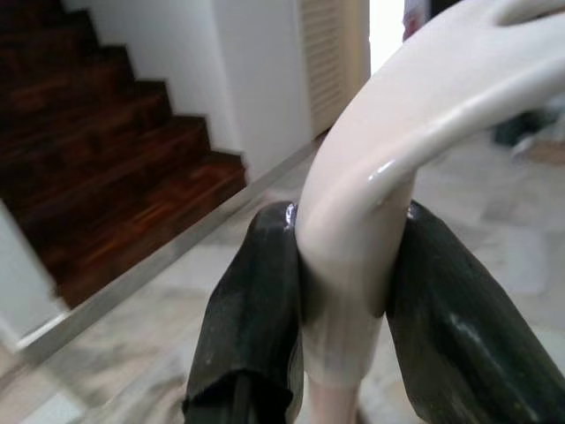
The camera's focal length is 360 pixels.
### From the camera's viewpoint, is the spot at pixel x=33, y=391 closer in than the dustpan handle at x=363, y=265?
No

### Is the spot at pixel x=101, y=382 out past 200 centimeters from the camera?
No

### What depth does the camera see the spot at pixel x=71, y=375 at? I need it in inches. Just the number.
38.0

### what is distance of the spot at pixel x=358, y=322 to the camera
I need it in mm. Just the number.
83

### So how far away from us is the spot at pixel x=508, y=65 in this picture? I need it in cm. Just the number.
7.2

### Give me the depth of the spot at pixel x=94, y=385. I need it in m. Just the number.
0.939

